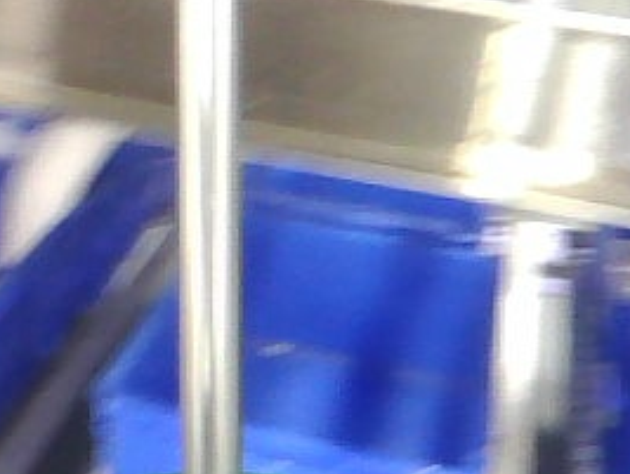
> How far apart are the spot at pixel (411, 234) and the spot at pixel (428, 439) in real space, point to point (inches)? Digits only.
9.5
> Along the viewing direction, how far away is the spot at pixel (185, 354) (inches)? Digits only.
3.8
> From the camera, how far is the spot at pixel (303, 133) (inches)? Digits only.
24.7
